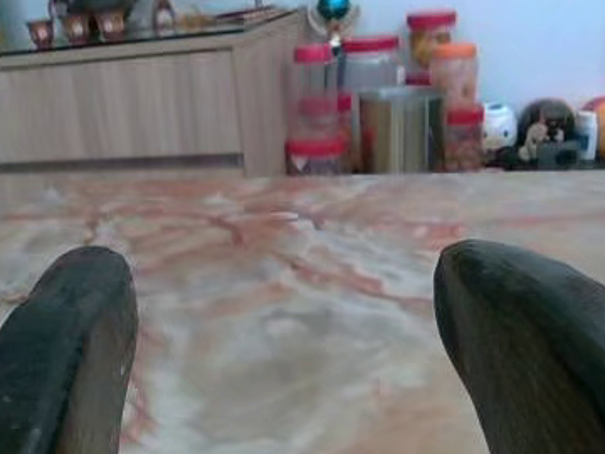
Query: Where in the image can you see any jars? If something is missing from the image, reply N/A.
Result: (370, 66)
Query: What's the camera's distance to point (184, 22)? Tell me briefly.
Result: Point (184, 22) is at a depth of 47.2in.
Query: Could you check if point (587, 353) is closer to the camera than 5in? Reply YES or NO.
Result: YES
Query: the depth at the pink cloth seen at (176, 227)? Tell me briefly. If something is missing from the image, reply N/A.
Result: N/A
